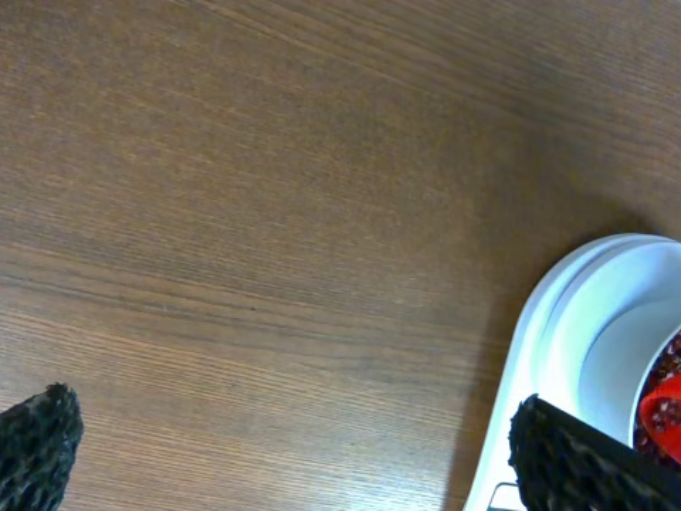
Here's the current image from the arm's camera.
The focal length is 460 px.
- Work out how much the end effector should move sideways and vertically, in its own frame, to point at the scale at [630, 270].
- 18.1 cm right, 4.6 cm down
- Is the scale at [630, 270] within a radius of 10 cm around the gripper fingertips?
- No
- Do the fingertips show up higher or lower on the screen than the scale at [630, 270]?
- Lower
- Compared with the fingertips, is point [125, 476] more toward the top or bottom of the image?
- Bottom
